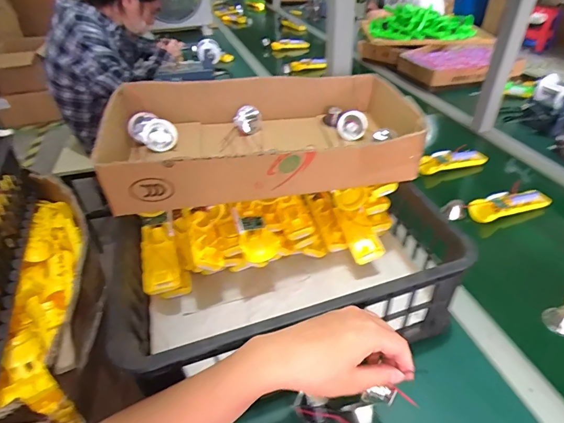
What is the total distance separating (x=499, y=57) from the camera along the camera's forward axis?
788 mm

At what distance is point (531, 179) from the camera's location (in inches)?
36.81

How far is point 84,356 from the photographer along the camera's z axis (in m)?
0.514

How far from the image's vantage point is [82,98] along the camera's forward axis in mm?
1215

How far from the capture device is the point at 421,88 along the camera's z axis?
3.710 feet

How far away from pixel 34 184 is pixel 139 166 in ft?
1.533

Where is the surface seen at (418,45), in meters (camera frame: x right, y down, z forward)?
(0.512, -0.620, 1.292)

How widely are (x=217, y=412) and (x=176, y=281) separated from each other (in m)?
0.224

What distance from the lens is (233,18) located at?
76.29 inches

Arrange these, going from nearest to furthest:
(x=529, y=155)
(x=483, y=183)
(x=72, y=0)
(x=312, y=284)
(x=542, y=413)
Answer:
(x=542, y=413) < (x=312, y=284) < (x=529, y=155) < (x=483, y=183) < (x=72, y=0)

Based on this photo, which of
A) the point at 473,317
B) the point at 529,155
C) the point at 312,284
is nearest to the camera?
the point at 473,317

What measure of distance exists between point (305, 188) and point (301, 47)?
1.282m

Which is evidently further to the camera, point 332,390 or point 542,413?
point 542,413

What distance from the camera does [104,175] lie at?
0.408 metres

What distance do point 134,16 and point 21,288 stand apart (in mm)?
970

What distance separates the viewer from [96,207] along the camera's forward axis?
4.566ft

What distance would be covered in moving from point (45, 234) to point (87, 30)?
0.697 metres

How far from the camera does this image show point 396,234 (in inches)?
22.31

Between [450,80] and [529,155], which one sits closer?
[529,155]

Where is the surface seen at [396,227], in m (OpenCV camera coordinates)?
(0.186, 0.026, 0.565)

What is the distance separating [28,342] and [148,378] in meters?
0.308

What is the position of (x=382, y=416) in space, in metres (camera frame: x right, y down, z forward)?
(0.114, 0.231, 0.395)

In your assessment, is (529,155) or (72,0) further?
(72,0)
